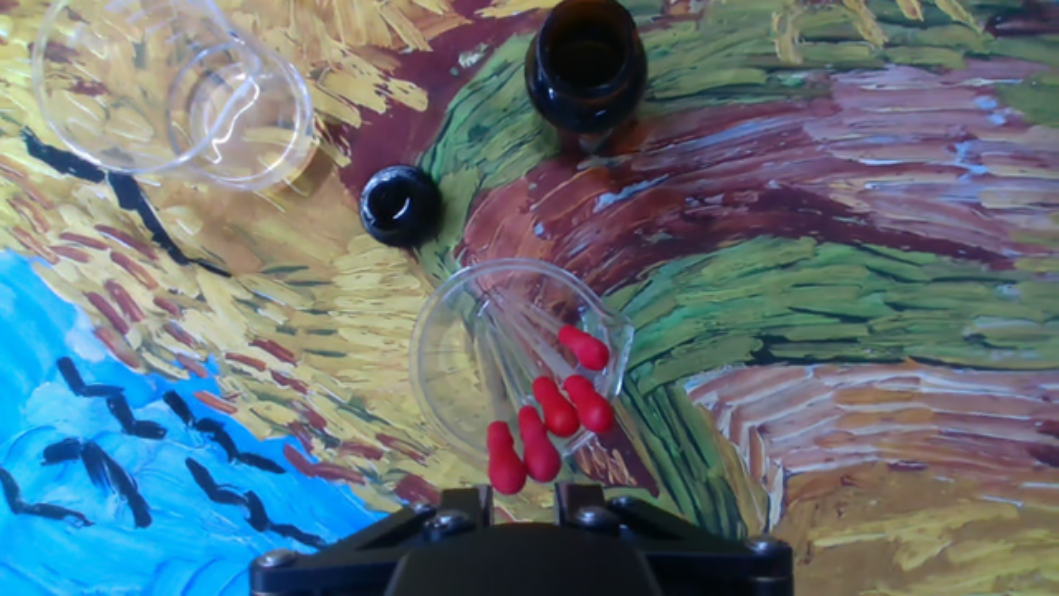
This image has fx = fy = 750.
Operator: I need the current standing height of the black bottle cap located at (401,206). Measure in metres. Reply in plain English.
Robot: In this pose, the height of the black bottle cap located at (401,206) is 0.022 m.
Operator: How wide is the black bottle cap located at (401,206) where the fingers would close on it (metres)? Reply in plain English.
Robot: The black bottle cap located at (401,206) is roughly 0.042 m across.
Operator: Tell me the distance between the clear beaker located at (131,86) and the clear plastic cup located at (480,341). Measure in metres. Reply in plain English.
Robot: The Euclidean distance from the clear beaker located at (131,86) to the clear plastic cup located at (480,341) measures 0.236 m.
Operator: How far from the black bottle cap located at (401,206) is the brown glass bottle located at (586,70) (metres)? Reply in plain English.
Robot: Straight-line distance, the brown glass bottle located at (586,70) to the black bottle cap located at (401,206): 0.130 m.
